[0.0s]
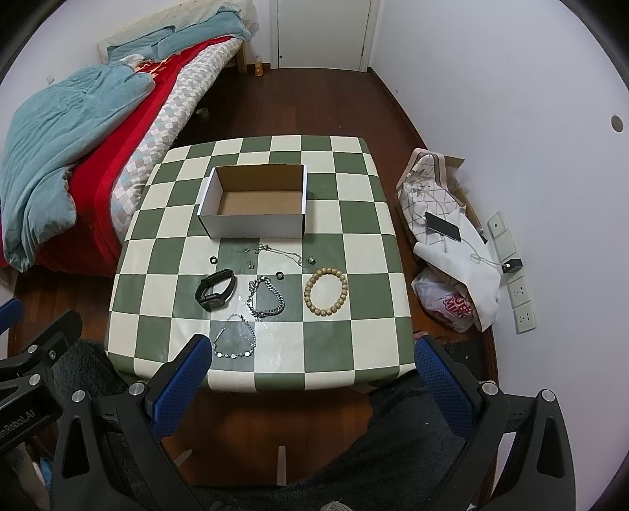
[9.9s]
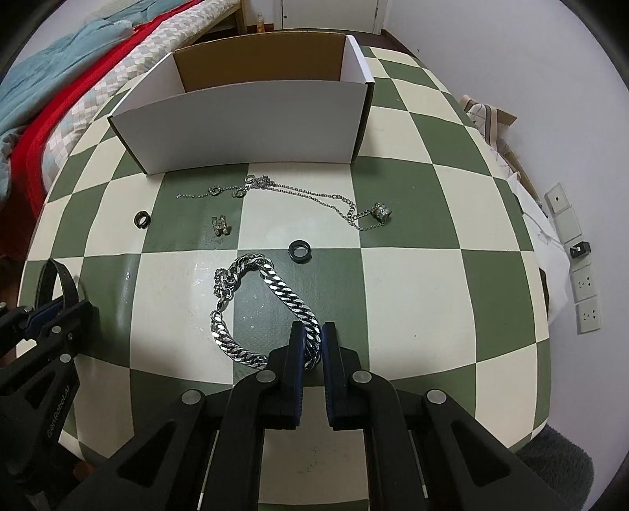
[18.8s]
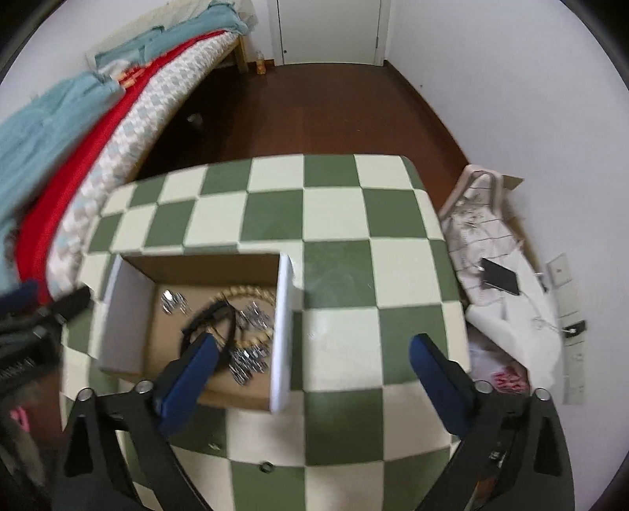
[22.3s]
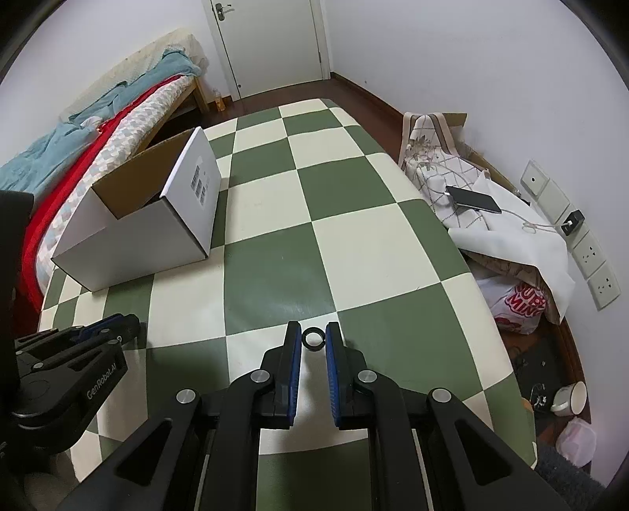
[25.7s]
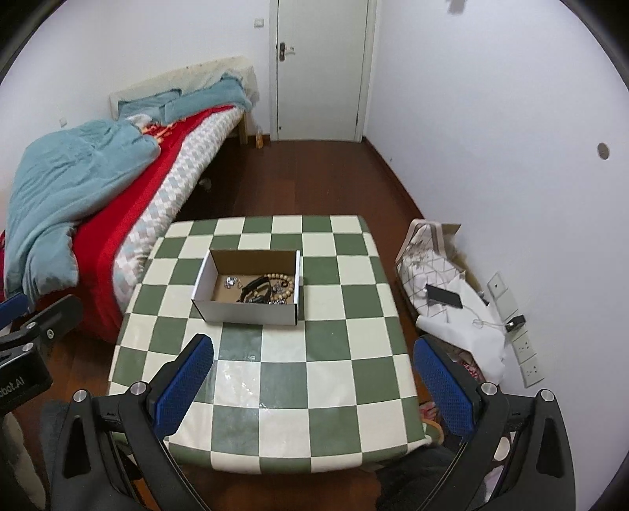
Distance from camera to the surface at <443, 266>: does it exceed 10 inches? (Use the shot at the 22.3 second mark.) No
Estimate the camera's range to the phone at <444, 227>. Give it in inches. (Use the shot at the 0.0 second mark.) Roughly 29.6 inches
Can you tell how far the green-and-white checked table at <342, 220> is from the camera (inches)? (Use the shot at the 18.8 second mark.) Roughly 11.0 inches
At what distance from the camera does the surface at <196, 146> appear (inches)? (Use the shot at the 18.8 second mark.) Roughly 40.4 inches
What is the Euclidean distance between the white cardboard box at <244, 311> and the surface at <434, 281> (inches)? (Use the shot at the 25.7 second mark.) Roughly 27.7 inches
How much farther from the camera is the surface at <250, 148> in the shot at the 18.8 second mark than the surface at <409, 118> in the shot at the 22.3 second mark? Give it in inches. 17.8 inches
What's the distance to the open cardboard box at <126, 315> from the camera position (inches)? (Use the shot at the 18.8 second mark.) Roughly 7.6 inches
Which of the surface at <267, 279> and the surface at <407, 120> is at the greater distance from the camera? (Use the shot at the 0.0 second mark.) The surface at <407, 120>
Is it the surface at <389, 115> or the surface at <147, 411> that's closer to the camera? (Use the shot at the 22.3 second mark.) The surface at <147, 411>
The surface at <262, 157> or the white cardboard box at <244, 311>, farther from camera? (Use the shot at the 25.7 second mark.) The surface at <262, 157>
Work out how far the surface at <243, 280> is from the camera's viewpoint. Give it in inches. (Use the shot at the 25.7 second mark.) Roughly 18.9 inches
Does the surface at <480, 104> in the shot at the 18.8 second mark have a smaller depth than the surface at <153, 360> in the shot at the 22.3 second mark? No
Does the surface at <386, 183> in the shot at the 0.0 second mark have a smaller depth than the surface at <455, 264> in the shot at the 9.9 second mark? No
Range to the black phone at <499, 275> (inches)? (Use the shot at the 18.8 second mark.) Roughly 19.2 inches
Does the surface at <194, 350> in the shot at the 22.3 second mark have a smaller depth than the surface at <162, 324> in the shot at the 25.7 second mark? Yes
